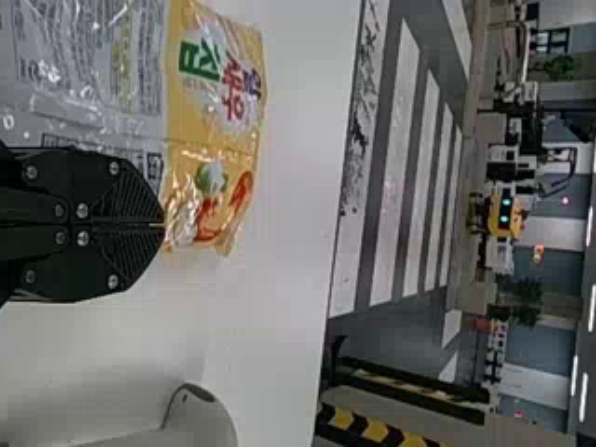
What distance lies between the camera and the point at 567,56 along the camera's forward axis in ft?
34.807

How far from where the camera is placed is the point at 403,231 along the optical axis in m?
3.719

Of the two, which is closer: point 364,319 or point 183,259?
point 183,259

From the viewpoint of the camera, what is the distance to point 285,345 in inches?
19.35

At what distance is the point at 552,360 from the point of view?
1088.3 cm

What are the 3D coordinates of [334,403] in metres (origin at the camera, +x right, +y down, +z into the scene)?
(0.204, 1.020, 2.297)

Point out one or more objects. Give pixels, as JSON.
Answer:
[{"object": "yellow bag", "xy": [209, 112]}]

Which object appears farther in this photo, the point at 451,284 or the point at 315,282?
the point at 451,284

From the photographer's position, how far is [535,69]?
10.993 m

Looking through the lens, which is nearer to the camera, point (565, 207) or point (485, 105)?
point (485, 105)

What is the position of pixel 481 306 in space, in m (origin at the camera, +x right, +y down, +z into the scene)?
(2.730, 1.235, 6.074)

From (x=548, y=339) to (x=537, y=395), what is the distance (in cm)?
159.4

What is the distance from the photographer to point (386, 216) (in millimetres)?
3238

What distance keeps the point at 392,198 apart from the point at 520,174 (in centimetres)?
660.0

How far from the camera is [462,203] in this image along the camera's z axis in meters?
6.331

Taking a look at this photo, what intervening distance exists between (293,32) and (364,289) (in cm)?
263.3

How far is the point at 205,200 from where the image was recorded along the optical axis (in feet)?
0.853

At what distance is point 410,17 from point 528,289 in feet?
34.438
